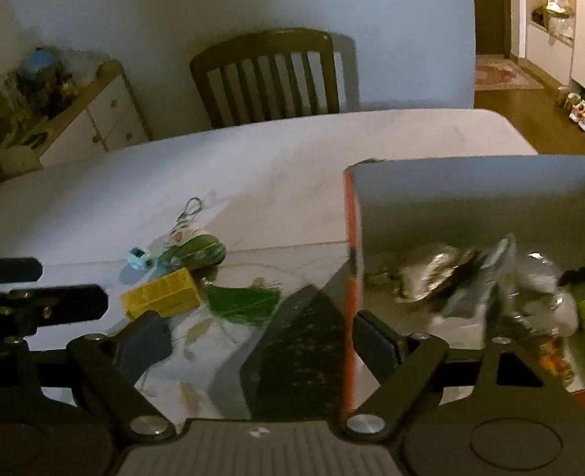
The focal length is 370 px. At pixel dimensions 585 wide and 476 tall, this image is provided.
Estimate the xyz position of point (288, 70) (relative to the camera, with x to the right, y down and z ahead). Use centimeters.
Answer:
(-0.6, -53.7, 110.3)

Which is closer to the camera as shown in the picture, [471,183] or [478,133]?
[471,183]

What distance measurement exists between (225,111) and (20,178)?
27.46 inches

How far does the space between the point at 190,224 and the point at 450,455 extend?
378mm

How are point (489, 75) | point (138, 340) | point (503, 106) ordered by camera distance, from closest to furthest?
1. point (138, 340)
2. point (503, 106)
3. point (489, 75)

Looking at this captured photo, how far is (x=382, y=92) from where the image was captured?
124.2cm

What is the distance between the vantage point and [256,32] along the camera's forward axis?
3.548 feet

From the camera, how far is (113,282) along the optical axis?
41.3 cm

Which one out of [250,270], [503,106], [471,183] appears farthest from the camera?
[503,106]

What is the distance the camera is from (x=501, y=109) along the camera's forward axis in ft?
6.359

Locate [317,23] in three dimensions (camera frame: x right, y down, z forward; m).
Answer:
(0.095, -0.697, 1.063)

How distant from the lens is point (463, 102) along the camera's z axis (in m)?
1.247

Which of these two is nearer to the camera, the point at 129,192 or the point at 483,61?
the point at 129,192

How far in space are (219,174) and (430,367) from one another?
49.5cm

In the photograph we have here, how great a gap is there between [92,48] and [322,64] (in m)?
0.829

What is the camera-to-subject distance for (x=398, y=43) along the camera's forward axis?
1.104 meters

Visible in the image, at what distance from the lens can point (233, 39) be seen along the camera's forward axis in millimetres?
1015

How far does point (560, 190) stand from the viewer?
0.294m

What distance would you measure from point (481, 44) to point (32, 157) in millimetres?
3088

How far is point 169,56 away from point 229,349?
114.6 centimetres

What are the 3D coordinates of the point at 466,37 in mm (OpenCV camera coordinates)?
(631, -693, 1060)

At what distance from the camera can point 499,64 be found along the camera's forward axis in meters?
2.363

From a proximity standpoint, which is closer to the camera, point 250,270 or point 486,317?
point 486,317
